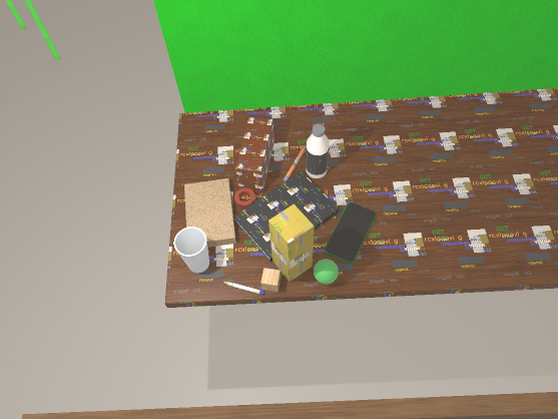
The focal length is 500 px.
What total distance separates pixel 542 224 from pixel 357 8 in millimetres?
712

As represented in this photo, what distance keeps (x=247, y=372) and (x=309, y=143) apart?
0.92 metres

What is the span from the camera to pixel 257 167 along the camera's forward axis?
48.44 inches

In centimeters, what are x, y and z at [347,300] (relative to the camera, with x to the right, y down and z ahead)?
(25.3, 33.9, 187.4)

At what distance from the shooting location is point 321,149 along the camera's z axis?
48.10 inches

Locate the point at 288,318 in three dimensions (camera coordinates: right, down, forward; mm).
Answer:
(32, 401, 1844)

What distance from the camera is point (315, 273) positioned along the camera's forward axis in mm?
1139

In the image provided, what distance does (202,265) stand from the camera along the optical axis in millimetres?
1158

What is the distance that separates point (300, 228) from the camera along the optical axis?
102.2 cm

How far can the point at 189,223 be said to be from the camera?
1228mm

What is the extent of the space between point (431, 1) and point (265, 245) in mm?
764

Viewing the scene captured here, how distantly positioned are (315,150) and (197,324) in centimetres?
92.6

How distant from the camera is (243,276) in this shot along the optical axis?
118.2cm

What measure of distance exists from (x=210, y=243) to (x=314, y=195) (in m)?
0.29

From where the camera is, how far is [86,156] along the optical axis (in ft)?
7.46

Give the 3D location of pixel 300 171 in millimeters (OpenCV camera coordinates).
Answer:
(55, -99, 1313)

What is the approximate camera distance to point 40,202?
214.7 cm

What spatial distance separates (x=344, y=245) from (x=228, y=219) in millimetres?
288
